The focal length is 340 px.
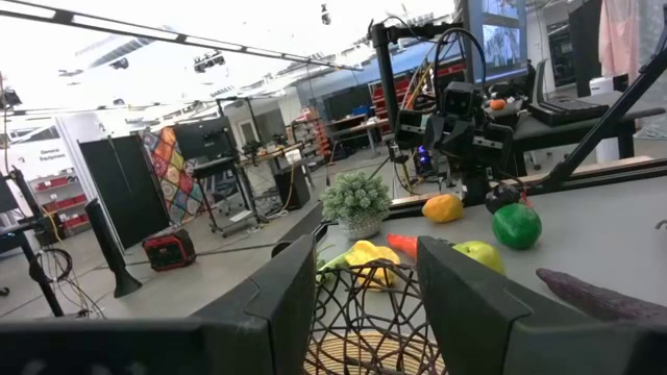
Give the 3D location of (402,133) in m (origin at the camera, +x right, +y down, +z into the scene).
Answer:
(0.107, -0.092, 0.545)

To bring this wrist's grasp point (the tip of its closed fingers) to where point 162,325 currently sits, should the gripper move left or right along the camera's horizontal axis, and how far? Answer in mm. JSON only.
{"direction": "left", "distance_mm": 28}

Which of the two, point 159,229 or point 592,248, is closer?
point 592,248

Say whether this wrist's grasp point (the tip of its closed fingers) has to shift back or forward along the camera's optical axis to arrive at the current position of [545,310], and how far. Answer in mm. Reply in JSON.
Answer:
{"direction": "back", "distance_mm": 49}

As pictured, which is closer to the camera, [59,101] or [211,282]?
[211,282]

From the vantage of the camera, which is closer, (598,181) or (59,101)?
(598,181)

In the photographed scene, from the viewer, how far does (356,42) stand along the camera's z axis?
4.426 m

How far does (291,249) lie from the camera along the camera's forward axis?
9.3 cm

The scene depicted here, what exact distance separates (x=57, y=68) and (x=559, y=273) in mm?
5000

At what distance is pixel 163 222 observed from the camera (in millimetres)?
3732

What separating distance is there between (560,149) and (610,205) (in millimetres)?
259

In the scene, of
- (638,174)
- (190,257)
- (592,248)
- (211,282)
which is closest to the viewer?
(592,248)

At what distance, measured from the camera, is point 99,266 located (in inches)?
141.93

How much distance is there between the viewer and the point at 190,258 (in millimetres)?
3119

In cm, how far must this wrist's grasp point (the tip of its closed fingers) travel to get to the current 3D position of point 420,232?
43.1

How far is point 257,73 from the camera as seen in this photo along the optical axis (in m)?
4.556

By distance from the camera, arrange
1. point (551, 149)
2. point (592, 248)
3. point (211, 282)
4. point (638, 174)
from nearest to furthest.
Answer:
1. point (592, 248)
2. point (638, 174)
3. point (551, 149)
4. point (211, 282)

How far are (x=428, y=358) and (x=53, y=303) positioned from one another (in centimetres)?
328.1

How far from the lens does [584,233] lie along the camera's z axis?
0.387m

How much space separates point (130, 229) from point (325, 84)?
295.0cm

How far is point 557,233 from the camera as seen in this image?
40.4 centimetres

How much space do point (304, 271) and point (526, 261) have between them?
1.216 ft

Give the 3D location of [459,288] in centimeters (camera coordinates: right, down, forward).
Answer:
(2.7, 2.2, 7.5)

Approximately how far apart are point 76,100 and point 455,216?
15.637ft

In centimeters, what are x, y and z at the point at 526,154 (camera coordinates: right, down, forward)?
(38.1, -7.2, 67.3)

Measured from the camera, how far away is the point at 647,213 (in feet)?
1.258

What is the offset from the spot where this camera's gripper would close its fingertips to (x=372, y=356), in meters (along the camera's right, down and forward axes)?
(0.022, 0.129, 0.191)
